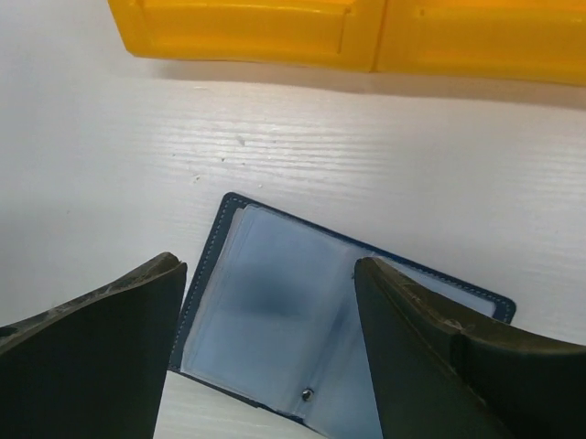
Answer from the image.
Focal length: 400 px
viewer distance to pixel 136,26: 179 mm
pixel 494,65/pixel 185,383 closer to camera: Pixel 494,65
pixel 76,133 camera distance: 222 mm
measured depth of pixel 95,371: 76 mm
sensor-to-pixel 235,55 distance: 186 mm
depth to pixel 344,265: 208 mm
